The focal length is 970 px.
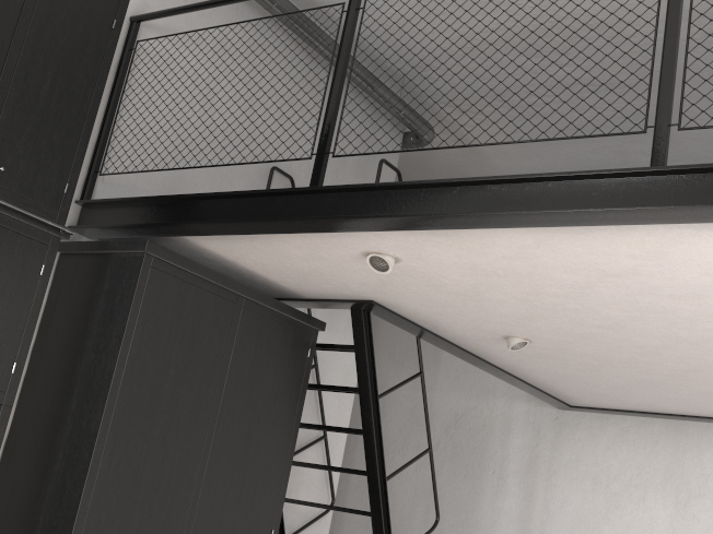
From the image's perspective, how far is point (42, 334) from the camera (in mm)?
4681

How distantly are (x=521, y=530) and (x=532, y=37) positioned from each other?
146 inches

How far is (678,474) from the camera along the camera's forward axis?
22.6ft

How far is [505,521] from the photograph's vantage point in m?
7.50

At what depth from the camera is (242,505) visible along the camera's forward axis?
4.99 m

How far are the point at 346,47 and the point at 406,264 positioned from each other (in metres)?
1.00

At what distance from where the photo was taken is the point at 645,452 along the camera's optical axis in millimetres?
7058

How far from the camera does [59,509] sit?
13.9 feet

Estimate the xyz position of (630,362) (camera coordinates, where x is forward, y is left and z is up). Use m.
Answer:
(5.48, -1.56, -0.54)

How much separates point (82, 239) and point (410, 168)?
4256mm

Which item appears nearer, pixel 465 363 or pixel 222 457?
pixel 222 457

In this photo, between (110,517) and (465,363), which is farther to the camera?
(465,363)

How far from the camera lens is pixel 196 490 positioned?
4.72 m

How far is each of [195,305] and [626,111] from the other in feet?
12.0

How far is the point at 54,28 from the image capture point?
169 inches

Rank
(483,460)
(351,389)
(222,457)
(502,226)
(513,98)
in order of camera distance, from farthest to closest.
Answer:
(483,460)
(513,98)
(351,389)
(222,457)
(502,226)

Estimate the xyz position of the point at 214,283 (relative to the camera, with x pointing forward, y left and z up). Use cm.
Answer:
(483, 70, -8)

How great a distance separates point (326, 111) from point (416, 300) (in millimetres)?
1290

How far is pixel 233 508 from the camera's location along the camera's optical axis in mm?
4933

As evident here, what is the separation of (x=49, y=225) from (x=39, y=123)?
44cm

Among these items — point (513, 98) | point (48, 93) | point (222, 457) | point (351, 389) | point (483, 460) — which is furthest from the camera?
point (483, 460)

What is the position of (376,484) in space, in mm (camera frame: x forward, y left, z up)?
(5489, -116, -1224)

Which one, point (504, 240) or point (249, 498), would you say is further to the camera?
point (249, 498)
